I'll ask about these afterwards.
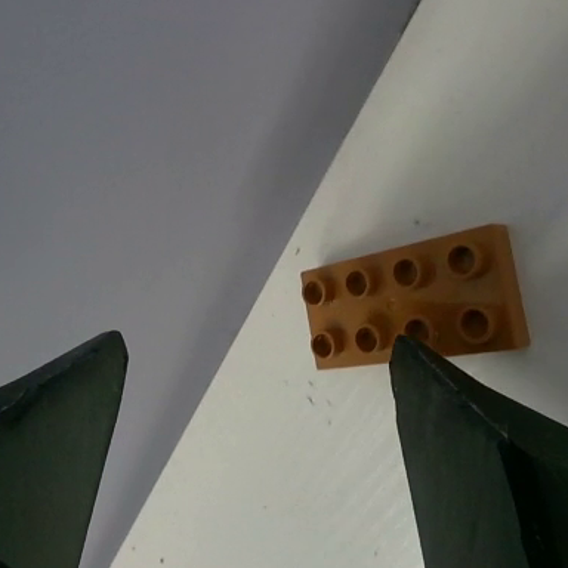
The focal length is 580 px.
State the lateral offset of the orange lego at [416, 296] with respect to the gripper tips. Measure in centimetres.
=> right by 4.3 centimeters
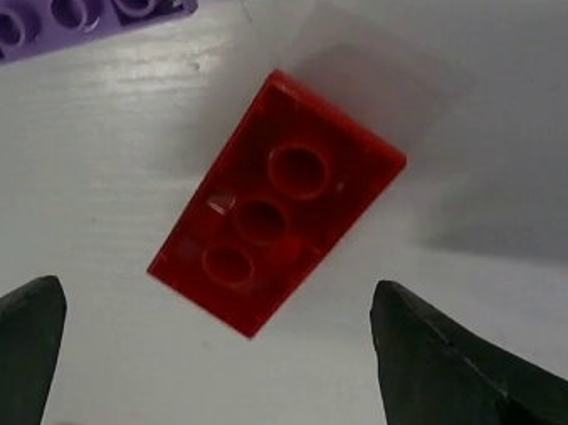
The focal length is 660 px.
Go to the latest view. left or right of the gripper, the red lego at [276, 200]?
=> right
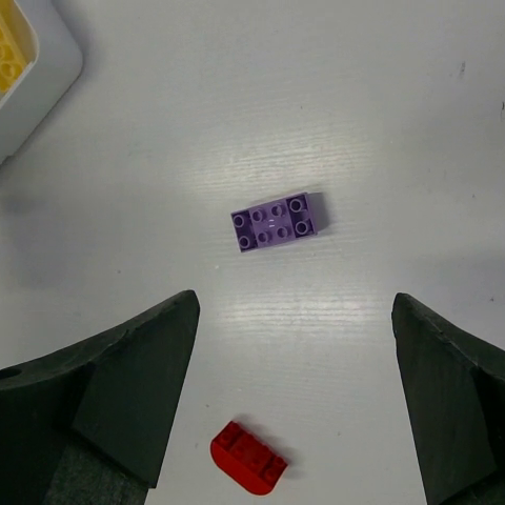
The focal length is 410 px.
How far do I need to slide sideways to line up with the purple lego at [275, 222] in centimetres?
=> left by 2.0 centimeters
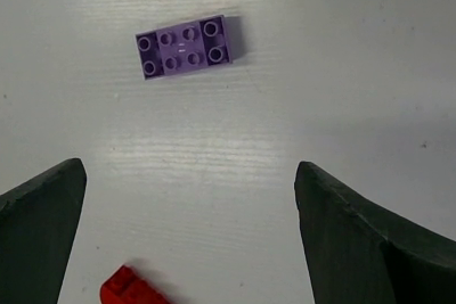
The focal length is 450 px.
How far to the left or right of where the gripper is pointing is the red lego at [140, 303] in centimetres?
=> left by 4.3 centimeters
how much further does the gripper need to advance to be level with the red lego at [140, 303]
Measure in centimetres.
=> ~2.6 centimeters
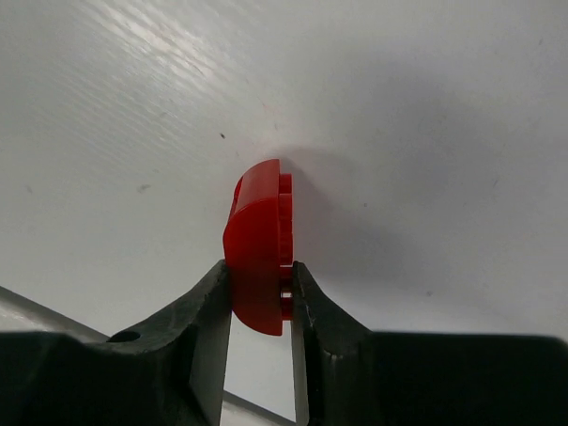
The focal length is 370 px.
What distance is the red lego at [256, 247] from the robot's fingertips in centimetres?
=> ~2.2 centimeters
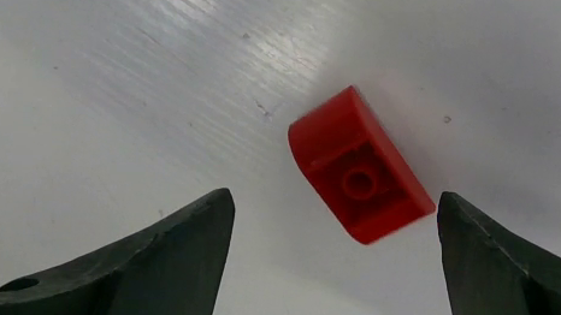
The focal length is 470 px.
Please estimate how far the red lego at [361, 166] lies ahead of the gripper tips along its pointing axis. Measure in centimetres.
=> ~2.1 centimeters
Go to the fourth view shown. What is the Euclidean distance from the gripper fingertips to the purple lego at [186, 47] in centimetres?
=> ~15.6 centimeters
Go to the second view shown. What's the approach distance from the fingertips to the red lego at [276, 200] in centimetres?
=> ~1.2 centimeters
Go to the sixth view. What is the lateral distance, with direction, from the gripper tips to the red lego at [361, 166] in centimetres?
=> right by 0.9 centimeters
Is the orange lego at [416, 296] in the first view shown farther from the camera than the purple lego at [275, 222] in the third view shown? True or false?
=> false
